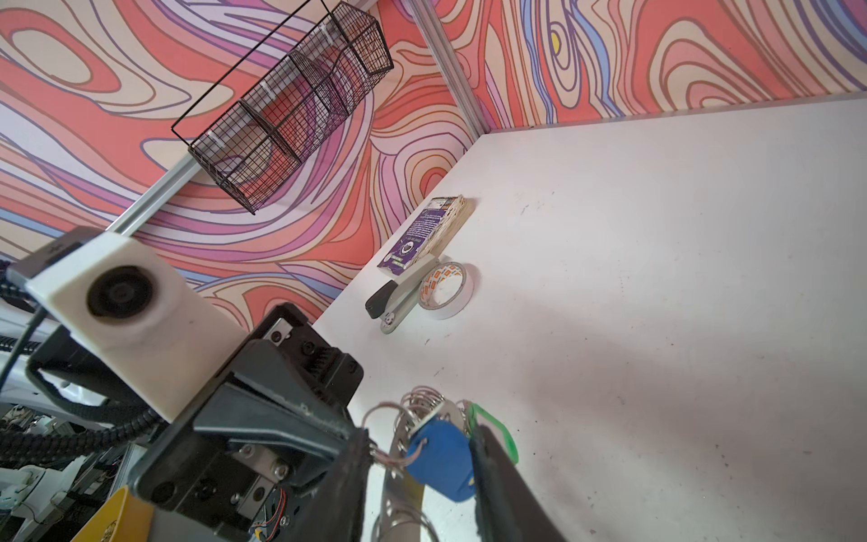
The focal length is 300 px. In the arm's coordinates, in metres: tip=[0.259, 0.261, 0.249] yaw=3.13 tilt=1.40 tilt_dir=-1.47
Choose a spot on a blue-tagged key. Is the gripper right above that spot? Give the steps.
Blue-tagged key: pixel (440, 462)
Going straight down, the gripper lands at: (449, 469)
Offset right in the picture ≈ -0.003 m
Offset up in the picture ≈ 0.002 m
Picture right, in the arm's axes = (cos(yaw), sin(yaw)) = (cos(3.13), sin(3.13)) = (-1.000, 0.012)
Picture up, in the arm's axes = (-sin(yaw), cos(yaw)) = (-0.012, -1.000)
Move = offset right × picture right + offset up × picture up = -0.003 × (-1.000, 0.012) + 0.002 × (-0.012, -1.000) = (0.003, -0.002) m
Target = tip + move = (0.259, 0.261) + (0.003, -0.002) = (0.262, 0.259) m
Length of the move = √(0.003² + (-0.002)²) = 0.004 m
Lined up (within 0.02 m)? 0.004 < 0.02, so yes
